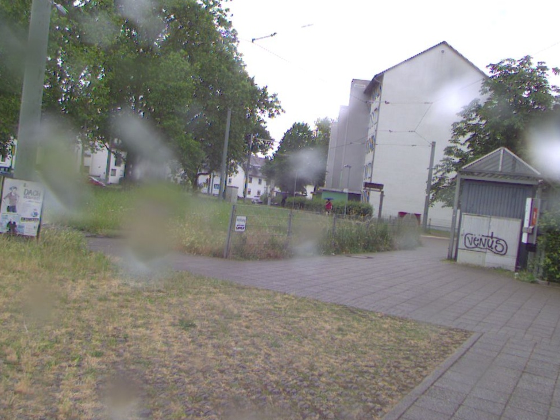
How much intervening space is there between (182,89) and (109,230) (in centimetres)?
2017

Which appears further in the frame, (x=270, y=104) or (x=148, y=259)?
(x=270, y=104)

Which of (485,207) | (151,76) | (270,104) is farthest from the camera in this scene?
(270,104)

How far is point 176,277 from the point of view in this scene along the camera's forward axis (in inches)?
334

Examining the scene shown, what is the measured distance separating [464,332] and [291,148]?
69.1m

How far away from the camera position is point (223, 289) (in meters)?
8.19

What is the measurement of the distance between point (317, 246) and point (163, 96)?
805 inches

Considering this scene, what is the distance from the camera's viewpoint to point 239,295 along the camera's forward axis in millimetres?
7965

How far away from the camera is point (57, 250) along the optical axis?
9.23m

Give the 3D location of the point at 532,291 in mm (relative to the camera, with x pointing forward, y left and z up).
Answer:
(11482, -5063, -1564)

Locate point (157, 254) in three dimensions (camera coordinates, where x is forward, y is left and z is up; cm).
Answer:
(1137, 247, -87)

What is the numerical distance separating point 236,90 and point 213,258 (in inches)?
1298

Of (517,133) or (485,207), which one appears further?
(517,133)

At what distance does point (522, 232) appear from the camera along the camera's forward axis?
15.6 meters

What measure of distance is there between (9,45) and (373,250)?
52.9 feet

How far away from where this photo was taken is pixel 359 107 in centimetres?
6361

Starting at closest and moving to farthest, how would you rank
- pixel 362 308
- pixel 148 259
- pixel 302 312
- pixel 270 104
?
pixel 302 312, pixel 362 308, pixel 148 259, pixel 270 104

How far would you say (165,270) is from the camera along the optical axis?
925 cm

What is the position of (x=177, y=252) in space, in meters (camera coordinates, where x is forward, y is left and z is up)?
(12.24, 2.24, -0.88)

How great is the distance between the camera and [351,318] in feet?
23.8

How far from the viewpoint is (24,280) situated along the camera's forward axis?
706cm

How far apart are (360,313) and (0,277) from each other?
4687mm
